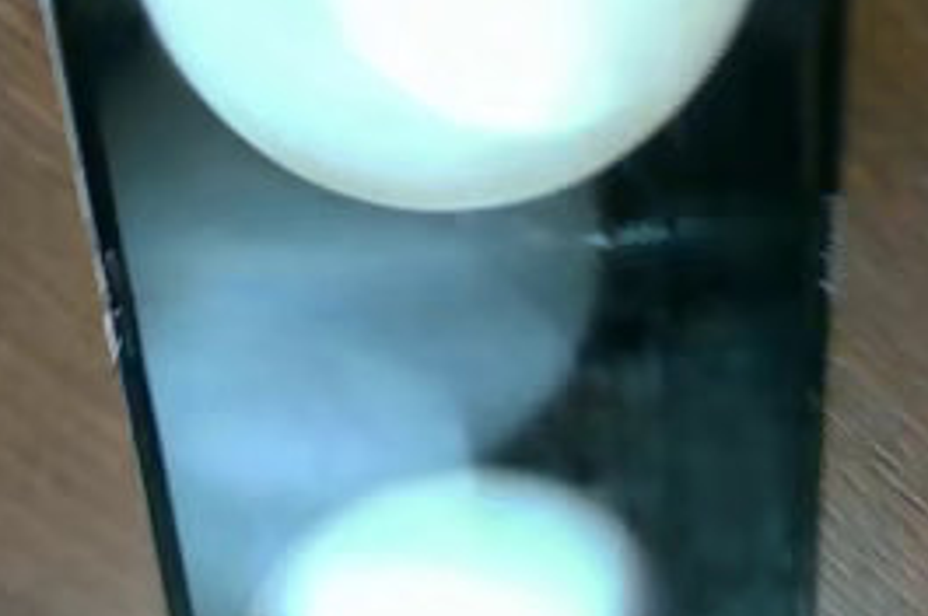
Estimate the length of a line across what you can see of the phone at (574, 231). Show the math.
Actual span ≈ 7.2 cm
Endpoints: (96, 231), (835, 231)
Apparent span = 835 - 96 = 739 px
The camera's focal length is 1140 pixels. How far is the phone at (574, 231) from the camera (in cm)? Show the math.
Depth = focal length · actual span / apparent span = 1140 · 7.2 / 739 = 11.1 cm
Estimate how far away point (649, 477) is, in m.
0.119
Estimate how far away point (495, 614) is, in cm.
12.5
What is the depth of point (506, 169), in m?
0.107
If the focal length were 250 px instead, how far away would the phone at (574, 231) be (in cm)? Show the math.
Depth = focal length · actual span / apparent span = 250 · 7.2 / 739 = 2.4 cm
